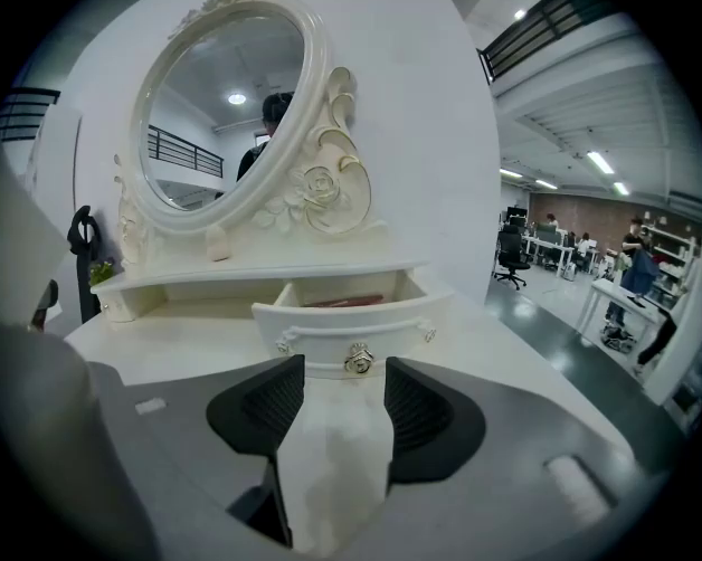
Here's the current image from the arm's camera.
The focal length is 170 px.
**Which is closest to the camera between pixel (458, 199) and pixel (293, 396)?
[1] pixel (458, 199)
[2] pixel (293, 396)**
2

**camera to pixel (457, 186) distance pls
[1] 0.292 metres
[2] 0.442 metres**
1

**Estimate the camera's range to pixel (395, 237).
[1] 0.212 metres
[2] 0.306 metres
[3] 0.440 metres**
2

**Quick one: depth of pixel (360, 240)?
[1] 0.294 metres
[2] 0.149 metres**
1

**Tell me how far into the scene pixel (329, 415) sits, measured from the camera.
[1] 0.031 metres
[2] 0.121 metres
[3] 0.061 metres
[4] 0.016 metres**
2

